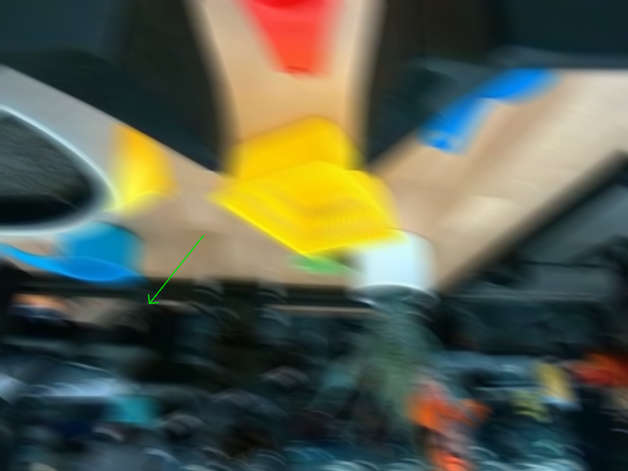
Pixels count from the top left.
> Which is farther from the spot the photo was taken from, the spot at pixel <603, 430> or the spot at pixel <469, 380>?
the spot at pixel <603, 430>
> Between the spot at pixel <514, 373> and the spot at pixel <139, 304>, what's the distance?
1.92 meters
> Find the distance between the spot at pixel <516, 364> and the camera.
2.05 meters
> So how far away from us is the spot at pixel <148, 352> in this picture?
1.02 meters
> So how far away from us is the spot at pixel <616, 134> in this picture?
0.36 meters
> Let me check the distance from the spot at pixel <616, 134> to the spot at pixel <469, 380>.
1.98 meters
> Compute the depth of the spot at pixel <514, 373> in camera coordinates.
2.03 meters
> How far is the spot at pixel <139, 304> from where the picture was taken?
0.70 meters
